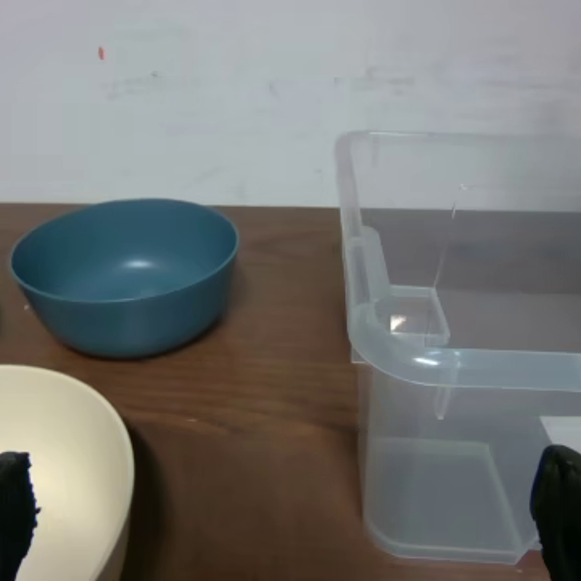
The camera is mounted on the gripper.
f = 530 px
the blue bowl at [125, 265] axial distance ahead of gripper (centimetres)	36.4
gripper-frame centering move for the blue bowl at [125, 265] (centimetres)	left 13.3, down 11.5
